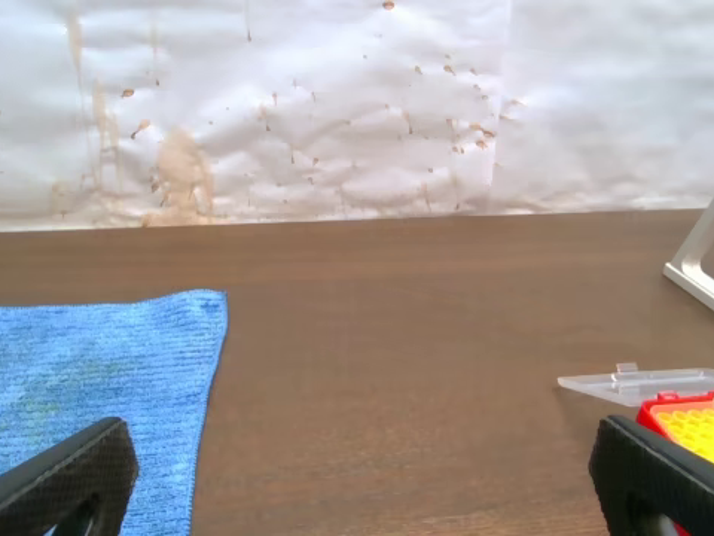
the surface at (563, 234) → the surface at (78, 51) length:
597 mm
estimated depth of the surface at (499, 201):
650 mm
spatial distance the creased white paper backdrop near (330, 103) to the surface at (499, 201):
258 mm
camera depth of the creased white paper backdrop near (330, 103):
568 mm
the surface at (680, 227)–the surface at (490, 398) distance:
455 mm
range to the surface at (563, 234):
605 mm
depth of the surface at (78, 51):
512 mm
